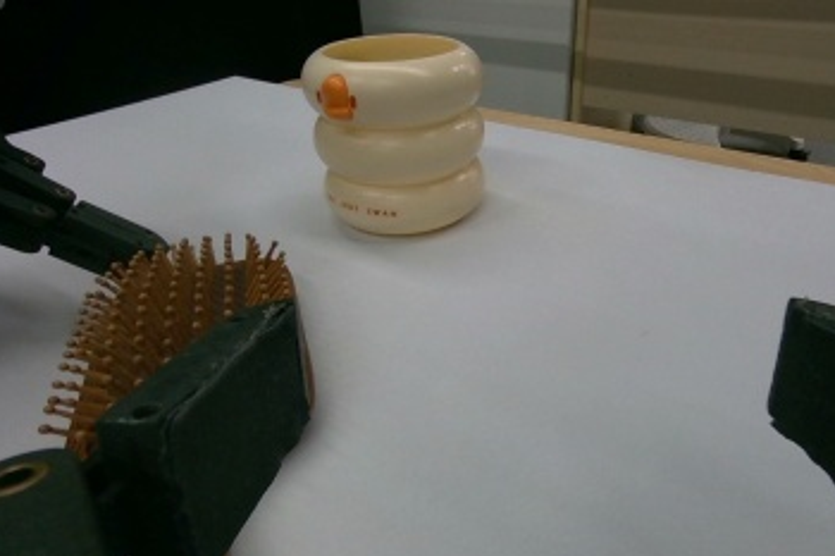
Q1. After spinning the image half a turn, is the hairbrush on the right-hand side?
A1. yes

Q2. Which is safer from a crop that removes the bottom part of the photo, the cup or the hairbrush?
A2. the cup

Q3. Would the right arm have the shorter reach to the hairbrush, if arms stood at the photo's left and right edges?
A3. no

